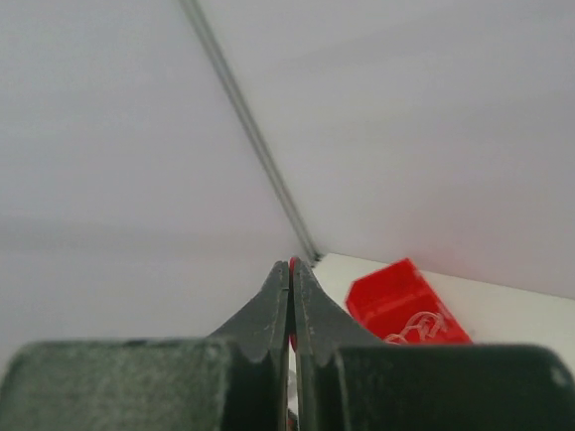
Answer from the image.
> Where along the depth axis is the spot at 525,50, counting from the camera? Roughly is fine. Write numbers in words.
Twenty-one inches
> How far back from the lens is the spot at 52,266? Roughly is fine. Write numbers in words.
Thirty inches
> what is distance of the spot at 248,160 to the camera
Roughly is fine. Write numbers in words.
Forty-one inches
